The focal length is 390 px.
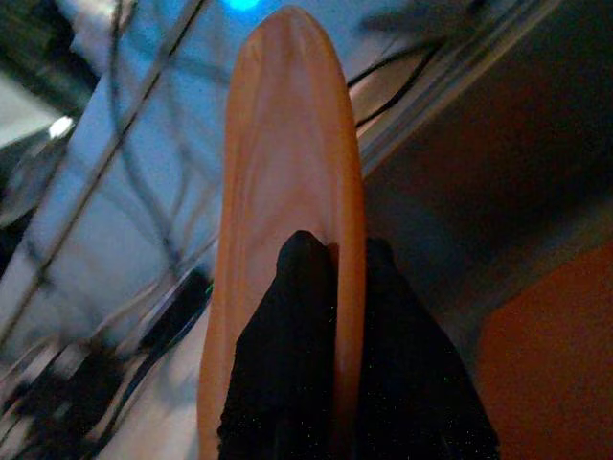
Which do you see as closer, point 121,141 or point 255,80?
point 255,80

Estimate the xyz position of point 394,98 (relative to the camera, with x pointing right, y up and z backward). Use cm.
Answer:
(8.6, 11.8, -35.9)

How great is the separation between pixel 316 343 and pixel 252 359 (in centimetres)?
1.1

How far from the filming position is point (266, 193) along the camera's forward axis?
0.550 feet

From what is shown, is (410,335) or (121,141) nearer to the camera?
(410,335)

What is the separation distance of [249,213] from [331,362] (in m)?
0.14

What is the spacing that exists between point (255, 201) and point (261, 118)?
0.04 m

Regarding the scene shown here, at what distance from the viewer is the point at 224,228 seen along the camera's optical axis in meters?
0.23

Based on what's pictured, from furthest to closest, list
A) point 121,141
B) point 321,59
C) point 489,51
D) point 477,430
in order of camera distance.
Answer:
point 121,141, point 489,51, point 321,59, point 477,430

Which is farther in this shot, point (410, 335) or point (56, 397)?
point (56, 397)

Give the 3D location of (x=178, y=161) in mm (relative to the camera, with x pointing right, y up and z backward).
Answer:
(-139, 70, -430)

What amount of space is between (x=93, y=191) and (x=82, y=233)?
0.257ft

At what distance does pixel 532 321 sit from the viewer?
0.963ft

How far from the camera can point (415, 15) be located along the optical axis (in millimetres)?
276

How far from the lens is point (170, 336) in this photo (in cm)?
49.0

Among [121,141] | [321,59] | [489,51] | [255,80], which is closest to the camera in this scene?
[321,59]

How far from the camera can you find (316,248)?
82mm

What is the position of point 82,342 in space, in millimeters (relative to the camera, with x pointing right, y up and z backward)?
(-356, -192, -619)

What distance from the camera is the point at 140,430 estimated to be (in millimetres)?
400

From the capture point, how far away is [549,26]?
24.6 centimetres

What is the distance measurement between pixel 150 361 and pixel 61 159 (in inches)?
10.41

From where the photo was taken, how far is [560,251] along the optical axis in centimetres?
30.1

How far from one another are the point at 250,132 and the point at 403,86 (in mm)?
210
